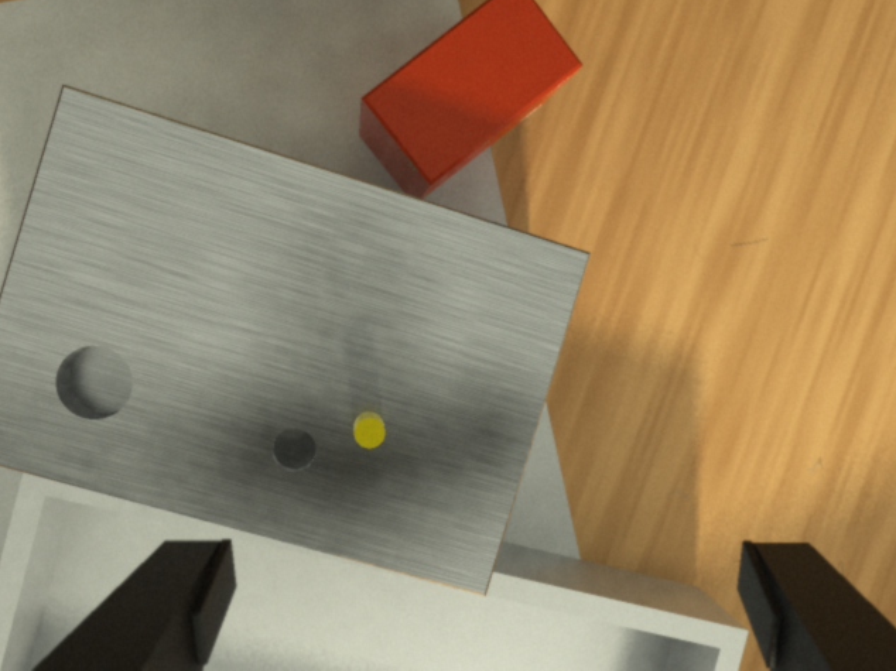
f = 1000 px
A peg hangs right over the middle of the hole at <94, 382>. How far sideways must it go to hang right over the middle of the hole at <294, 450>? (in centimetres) 4.1 centimeters
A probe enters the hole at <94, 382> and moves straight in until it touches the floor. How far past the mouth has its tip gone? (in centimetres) 1.0 centimeters
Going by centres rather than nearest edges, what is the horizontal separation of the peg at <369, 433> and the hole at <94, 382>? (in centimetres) 5.5 centimeters
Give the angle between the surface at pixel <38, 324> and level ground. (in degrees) 0 deg
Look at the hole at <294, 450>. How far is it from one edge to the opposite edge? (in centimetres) 0.9 centimeters
